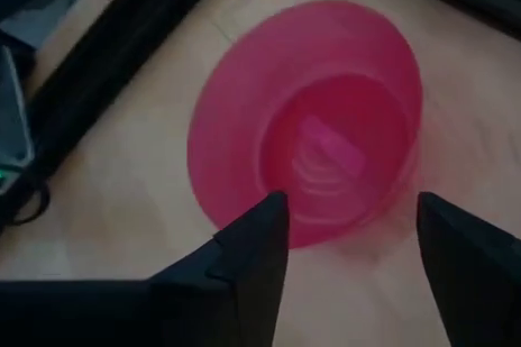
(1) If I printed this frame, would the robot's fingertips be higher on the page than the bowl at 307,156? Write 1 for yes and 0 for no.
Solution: 0.
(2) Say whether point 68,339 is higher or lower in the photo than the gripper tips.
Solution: In the photo, point 68,339 appears lower than the gripper tips.
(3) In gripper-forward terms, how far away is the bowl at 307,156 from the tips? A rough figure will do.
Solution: It's 0.10 meters.
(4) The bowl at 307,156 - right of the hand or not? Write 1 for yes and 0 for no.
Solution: 0
